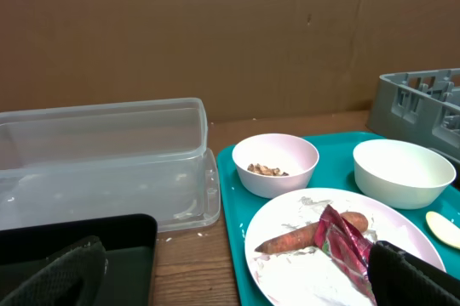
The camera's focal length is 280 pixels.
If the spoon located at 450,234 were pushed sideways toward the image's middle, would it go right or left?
Left.
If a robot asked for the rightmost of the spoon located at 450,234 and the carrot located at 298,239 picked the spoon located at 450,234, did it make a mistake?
No.
